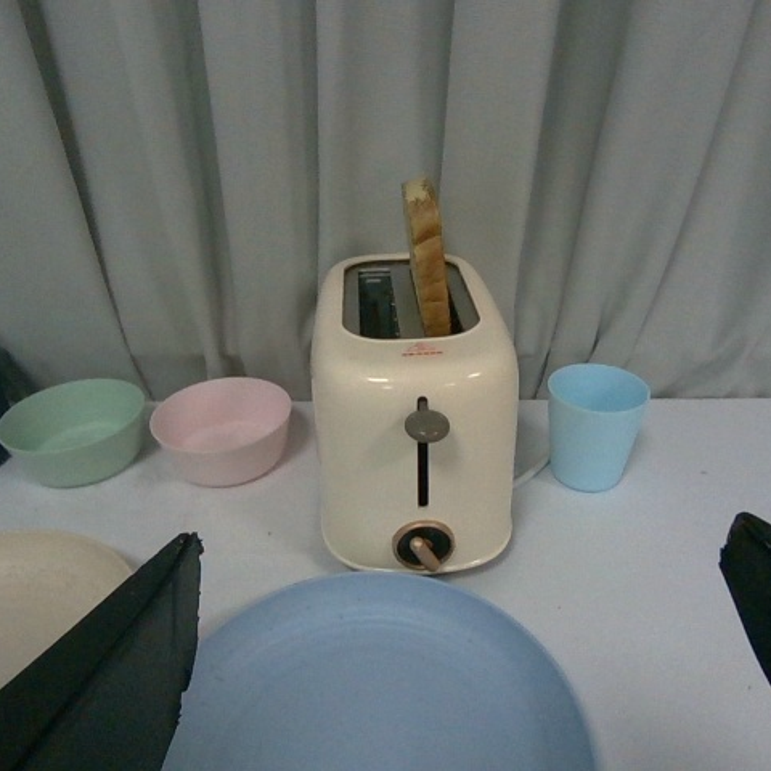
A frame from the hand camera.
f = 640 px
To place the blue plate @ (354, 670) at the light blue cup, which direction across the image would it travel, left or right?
right
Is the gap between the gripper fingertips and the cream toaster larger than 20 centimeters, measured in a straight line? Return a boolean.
true
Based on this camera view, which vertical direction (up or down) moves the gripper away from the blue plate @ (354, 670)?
up
